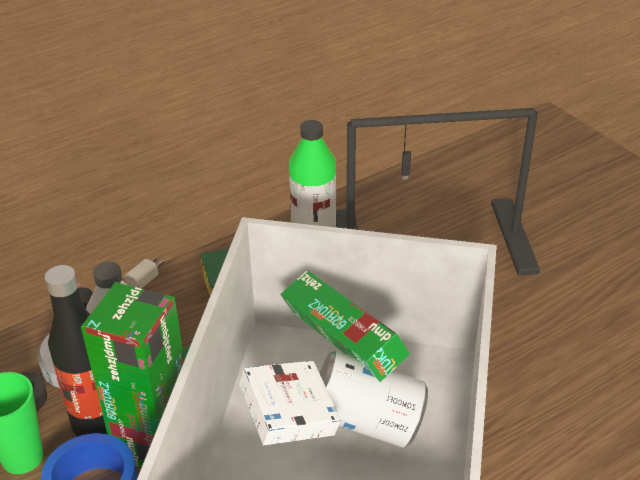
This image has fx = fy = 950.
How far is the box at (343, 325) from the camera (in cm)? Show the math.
Physical size ≈ 4.9 cm
Edges: (330, 342), (358, 307)
Apparent size = √((358 − 330)² + (342 − 307)²) = 45 px
Depth = focal length × physical size ÷ apparent size = 950 × 4.9 ÷ 45 = 103.4 cm
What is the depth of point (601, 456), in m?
1.063
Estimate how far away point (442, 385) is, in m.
1.142
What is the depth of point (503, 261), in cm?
131.7
